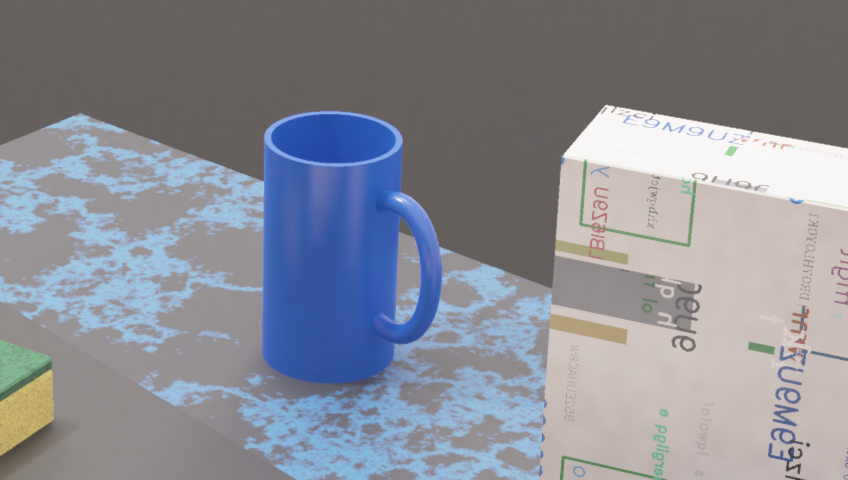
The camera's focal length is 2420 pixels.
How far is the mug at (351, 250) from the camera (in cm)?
117.4
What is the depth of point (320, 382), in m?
1.169
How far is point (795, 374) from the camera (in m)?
0.959
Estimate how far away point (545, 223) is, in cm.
321.5
